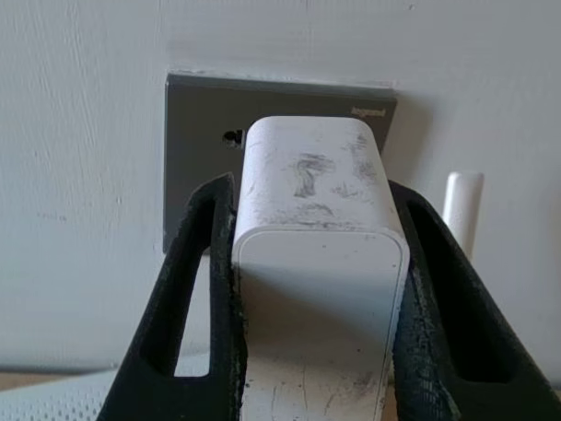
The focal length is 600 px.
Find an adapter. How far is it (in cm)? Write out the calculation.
Pixel: (319, 253)
Opposite edges: (239, 285), (403, 285)
Size in pixels = 403 - 239 = 164 px
Physical size: about 2.7 cm
Distance from the camera = focal length * physical size / size in pixels = 600 * 2.7 / 164 = 9.9 cm
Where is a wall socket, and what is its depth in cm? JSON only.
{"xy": [197, 143], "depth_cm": 23.9}
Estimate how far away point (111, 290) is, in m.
0.306
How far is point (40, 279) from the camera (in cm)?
29.9
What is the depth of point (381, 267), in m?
0.096
